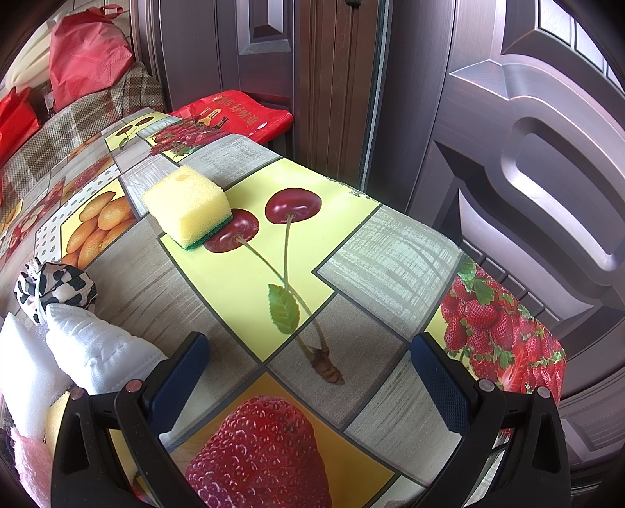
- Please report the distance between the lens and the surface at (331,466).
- Approx. 7.9 cm.
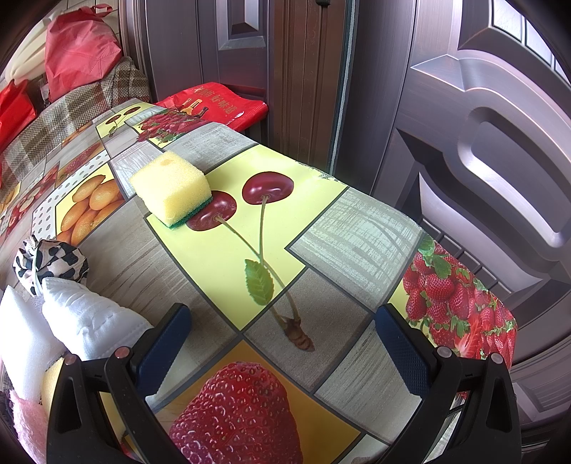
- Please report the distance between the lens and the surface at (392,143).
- Approx. 33.9 cm.
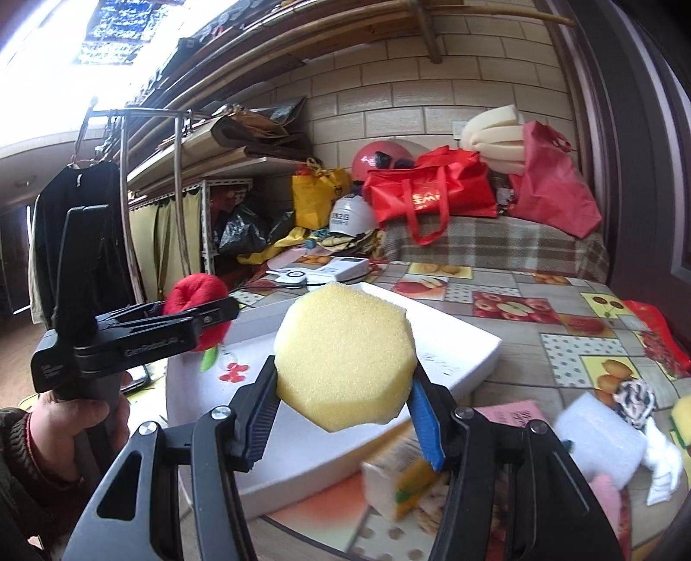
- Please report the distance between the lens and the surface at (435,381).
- Approx. 24.8 cm.
